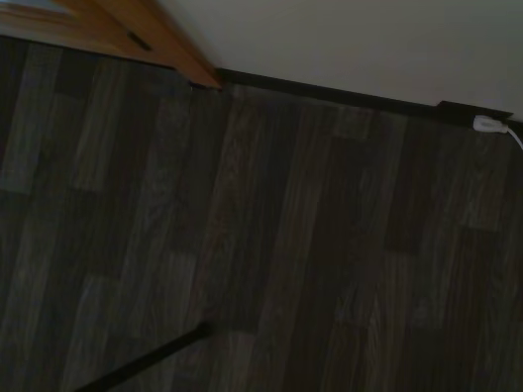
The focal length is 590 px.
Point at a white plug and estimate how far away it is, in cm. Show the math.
Location: (489, 126)
Edges: (474, 122), (507, 128)
Span in the image = √((507 − 474)² + (128 − 122)²) = 34 px
True span ≈ 6.9 cm
Distance = focal length × true span ÷ span in the image = 590 × 6.9 ÷ 34 = 119.7 cm
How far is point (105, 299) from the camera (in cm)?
132.6
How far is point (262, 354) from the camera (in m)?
1.31
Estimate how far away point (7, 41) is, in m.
1.36
